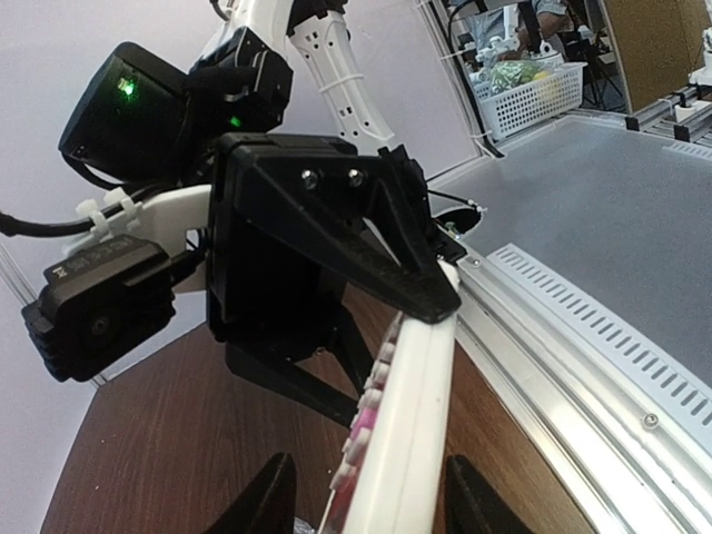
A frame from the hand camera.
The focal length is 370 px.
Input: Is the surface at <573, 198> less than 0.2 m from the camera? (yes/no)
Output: no
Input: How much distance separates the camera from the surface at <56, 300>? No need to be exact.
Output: roughly 0.08 m
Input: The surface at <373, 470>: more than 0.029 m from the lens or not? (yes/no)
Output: yes
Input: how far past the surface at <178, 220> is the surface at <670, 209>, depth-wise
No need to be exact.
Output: roughly 0.20 m
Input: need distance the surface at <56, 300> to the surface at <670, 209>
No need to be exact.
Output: roughly 0.52 m
